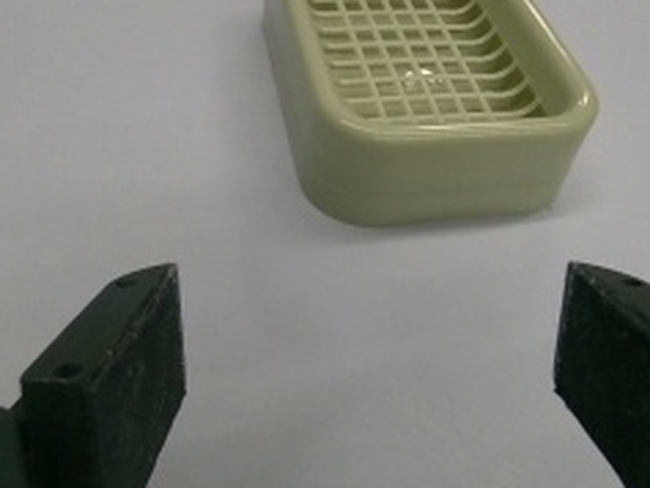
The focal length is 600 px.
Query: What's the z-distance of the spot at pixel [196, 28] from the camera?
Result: I'd say 0.233 metres.
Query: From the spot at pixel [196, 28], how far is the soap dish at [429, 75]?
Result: Around 0.093 metres, point to point.
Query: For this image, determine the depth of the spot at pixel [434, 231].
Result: That's 0.180 metres.
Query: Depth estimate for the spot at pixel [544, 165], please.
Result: Around 0.175 metres.
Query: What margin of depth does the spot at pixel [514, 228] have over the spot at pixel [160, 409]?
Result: 0.097 metres farther.
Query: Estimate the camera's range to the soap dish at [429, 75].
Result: Maybe 0.209 metres.
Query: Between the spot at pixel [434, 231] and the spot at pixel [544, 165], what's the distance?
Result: Approximately 0.036 metres.
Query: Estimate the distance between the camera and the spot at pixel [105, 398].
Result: 0.068 metres, roughly.
